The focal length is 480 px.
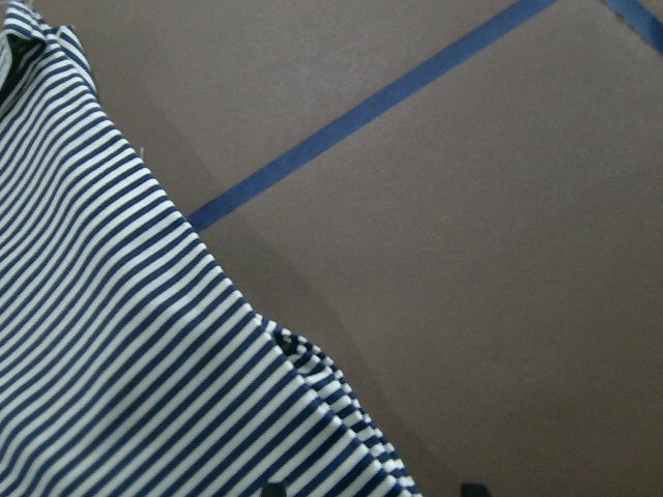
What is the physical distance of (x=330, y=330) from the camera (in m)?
0.184

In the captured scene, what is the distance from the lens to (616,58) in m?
0.193

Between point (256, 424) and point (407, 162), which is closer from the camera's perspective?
point (256, 424)

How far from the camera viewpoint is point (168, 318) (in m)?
0.172

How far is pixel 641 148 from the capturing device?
0.182 metres

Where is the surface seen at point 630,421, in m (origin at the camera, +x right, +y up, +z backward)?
(0.099, -0.058, -0.158)

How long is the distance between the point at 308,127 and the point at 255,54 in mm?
49

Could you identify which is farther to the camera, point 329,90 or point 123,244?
point 329,90

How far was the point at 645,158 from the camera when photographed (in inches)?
7.10

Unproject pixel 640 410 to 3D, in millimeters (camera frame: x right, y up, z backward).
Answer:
(102, -55, -159)

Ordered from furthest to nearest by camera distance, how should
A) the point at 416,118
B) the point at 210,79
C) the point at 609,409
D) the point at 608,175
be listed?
the point at 210,79
the point at 416,118
the point at 608,175
the point at 609,409

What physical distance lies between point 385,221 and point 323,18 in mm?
105

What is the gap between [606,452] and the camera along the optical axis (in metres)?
0.157

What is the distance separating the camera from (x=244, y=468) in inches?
6.36

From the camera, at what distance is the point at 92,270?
0.614ft

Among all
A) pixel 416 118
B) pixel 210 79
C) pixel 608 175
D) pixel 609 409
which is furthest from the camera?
pixel 210 79

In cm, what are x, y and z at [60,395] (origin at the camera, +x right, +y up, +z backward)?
(-10.2, -5.6, -18.0)

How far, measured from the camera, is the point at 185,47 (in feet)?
0.770

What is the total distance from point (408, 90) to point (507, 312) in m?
0.101

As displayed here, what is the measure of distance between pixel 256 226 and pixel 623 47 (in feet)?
0.548

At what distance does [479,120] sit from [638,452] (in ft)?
0.434

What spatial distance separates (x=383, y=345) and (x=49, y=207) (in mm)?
151
